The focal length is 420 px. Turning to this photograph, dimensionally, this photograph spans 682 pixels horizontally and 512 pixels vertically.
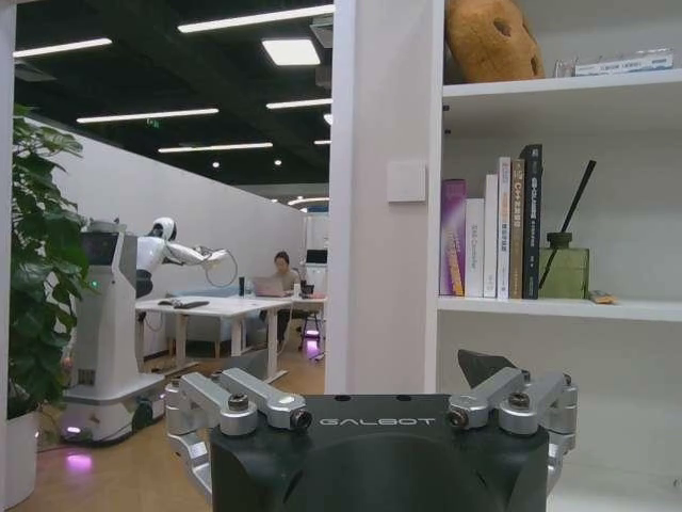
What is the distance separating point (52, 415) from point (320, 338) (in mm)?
3294

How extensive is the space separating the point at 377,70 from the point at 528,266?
55.7cm

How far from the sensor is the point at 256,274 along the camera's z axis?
6202 millimetres

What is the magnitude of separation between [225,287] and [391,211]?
4096 millimetres

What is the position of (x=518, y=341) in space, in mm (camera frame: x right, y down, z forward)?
(367, 166, 866)

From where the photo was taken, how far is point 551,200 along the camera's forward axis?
0.850 metres

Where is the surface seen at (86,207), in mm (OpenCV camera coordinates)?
(-2212, -474, 3627)

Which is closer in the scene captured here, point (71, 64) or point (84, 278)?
point (84, 278)

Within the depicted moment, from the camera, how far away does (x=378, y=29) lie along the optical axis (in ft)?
3.099

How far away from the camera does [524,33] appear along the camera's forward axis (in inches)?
26.97

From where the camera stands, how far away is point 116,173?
155.43 inches

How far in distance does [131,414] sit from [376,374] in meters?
2.209

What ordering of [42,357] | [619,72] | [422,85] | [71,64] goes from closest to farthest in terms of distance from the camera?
1. [619,72]
2. [422,85]
3. [42,357]
4. [71,64]

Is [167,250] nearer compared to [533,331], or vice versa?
[533,331]

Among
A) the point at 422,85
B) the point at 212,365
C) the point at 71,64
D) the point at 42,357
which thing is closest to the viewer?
the point at 422,85

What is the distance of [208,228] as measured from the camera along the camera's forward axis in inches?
204.97

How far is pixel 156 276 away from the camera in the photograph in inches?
167.35

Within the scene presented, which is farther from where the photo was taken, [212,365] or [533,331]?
[212,365]

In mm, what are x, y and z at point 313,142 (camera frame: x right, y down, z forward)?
(-449, -1944, 6825)

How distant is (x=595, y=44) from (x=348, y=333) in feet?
2.564

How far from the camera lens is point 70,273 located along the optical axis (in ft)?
6.341

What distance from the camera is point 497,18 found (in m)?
0.656

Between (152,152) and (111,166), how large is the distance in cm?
332.1
